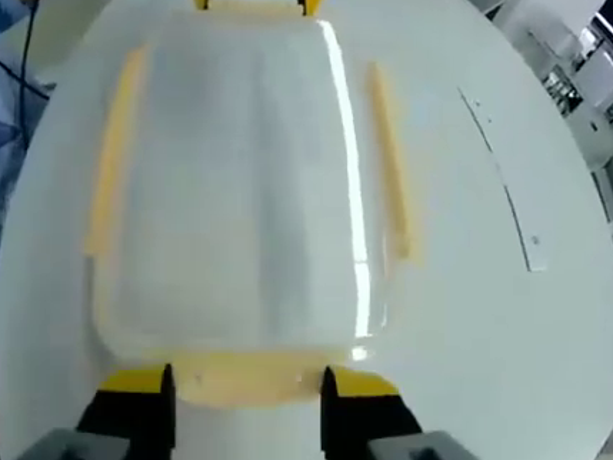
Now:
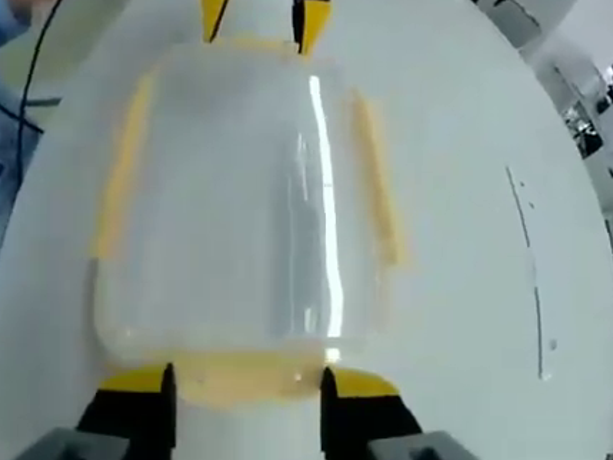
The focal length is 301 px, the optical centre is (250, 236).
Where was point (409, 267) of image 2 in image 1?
[367, 150]
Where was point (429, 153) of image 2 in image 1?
[378, 76]
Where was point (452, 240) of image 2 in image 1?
[406, 135]
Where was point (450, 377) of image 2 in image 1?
[428, 245]
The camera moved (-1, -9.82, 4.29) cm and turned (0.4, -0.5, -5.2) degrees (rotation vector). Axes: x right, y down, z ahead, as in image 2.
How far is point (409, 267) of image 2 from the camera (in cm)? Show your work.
Same point in image 1: (367, 150)
Lens distortion: too large to triangulate
Estimated depth ≈ 22.8 cm
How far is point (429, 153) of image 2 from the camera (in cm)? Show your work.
Same point in image 1: (378, 76)
Lens distortion: too large to triangulate
Estimated depth ≈ 28.0 cm
